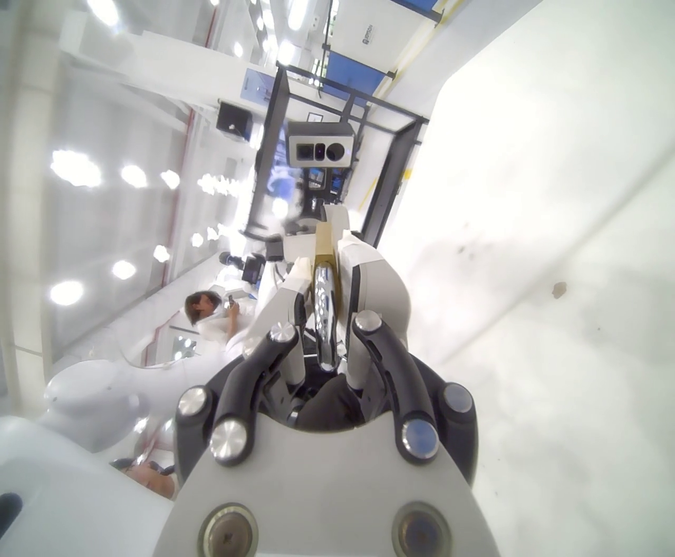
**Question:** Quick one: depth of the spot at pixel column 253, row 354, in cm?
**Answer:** 8.1 cm.

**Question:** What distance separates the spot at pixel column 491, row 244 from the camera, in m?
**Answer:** 0.285 m.

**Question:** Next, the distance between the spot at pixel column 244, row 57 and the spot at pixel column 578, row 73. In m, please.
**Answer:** 5.346 m.

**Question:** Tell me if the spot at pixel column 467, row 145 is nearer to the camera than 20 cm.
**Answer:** No.

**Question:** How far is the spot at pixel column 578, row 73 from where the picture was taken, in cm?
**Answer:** 21.8 cm.

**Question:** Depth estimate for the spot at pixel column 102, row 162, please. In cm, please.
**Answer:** 294.5 cm.

